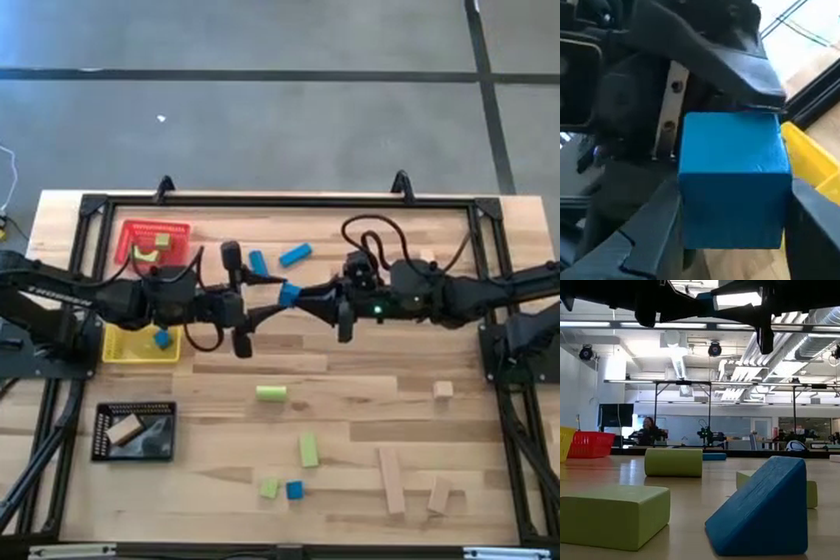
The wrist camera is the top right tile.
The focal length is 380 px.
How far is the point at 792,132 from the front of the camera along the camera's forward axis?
20.36 inches

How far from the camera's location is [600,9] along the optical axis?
0.762ft

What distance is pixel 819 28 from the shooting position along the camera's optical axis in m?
2.931

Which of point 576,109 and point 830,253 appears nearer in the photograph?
point 830,253

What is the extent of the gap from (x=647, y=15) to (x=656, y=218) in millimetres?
104

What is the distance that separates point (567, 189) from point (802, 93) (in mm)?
654

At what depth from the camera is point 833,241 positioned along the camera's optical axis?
71mm

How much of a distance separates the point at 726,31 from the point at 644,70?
4.4 centimetres

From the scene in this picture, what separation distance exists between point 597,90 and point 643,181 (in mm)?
53

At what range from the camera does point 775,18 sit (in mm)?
3481

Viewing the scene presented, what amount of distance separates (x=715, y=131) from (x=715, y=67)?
3.0 cm

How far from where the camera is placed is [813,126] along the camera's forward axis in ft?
1.920

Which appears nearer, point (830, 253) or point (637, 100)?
point (830, 253)

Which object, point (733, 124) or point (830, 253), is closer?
point (830, 253)

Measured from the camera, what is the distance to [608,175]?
17.9 cm

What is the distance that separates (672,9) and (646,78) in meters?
0.039

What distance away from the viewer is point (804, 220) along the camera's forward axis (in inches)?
3.34

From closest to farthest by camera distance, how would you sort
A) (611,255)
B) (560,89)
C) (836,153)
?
(611,255)
(560,89)
(836,153)

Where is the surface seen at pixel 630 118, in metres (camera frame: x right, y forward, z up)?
(-0.035, 0.192, 0.011)

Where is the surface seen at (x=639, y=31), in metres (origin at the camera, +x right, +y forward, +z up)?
(-0.026, 0.162, 0.047)

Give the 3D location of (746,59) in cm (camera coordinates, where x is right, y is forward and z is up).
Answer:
(1.7, 14.1, 3.0)

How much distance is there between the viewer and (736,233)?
0.107 m

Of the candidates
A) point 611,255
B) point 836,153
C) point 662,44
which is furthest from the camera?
point 836,153
